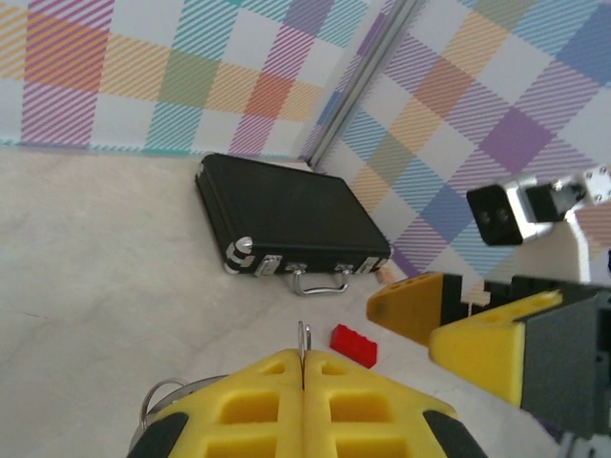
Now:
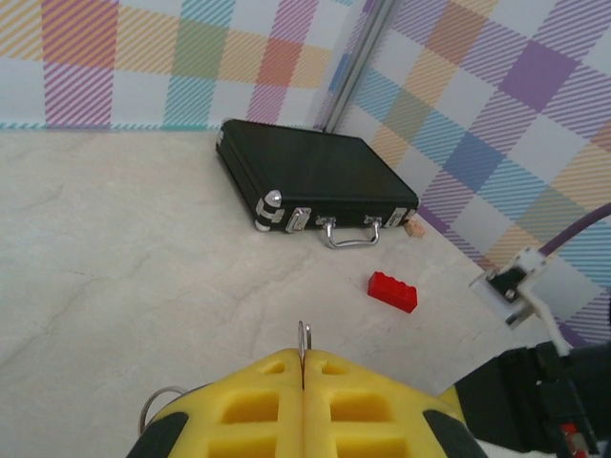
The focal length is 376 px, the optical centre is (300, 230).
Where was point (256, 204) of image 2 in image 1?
[227, 247]
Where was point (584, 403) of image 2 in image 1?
out of view
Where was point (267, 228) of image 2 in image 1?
[236, 272]
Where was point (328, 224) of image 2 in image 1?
[298, 271]
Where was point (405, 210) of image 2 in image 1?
[377, 259]
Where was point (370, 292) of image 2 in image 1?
[332, 345]
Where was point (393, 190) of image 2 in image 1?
[367, 238]
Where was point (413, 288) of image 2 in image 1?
[375, 344]
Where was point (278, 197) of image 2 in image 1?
[249, 243]
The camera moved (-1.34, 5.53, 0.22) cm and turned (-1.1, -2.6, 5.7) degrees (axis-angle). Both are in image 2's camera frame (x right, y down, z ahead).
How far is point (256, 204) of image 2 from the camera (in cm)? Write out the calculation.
Match in image 1: (227, 247)
Lens distortion: small
Corrected for the turn = (227, 247) rotated by (1.1, 2.6, -5.7) degrees = (246, 246)
Parallax in y = 246 - 204 = 42 px
Pixels from centre = 246 - 230 = 16 px
Depth = (focal length · move down - pixels from centre · move ahead) / parallax = (376 · 5.53 - 16 · 0.22) / 42 = (2079.28 - 3.52) / 42 = 2075.76 / 42 = 49.4 cm
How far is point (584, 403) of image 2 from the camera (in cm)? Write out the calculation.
Match in image 1: out of view, so can't triangulate
Estimated depth ≈ 22.1 cm
